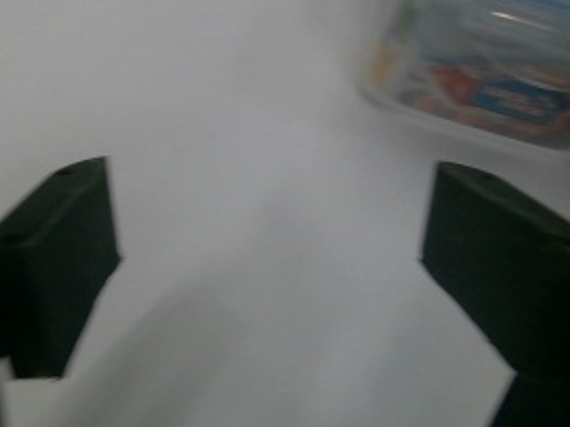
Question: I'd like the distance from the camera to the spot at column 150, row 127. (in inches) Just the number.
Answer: 6.8

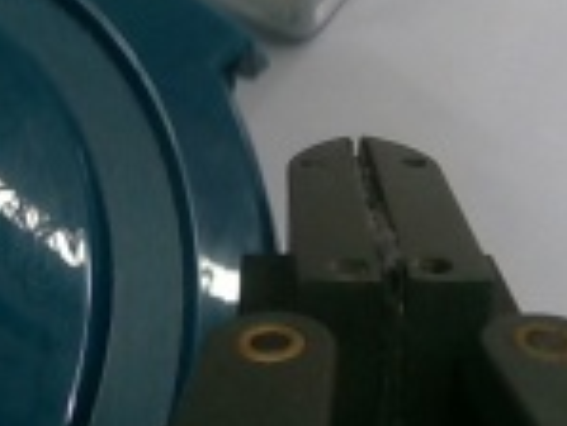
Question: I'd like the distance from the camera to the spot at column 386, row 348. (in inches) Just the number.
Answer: 3.1

